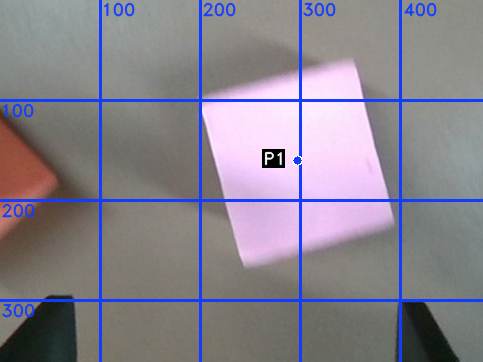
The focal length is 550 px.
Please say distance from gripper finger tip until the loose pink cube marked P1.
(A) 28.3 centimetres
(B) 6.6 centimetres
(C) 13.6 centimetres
B
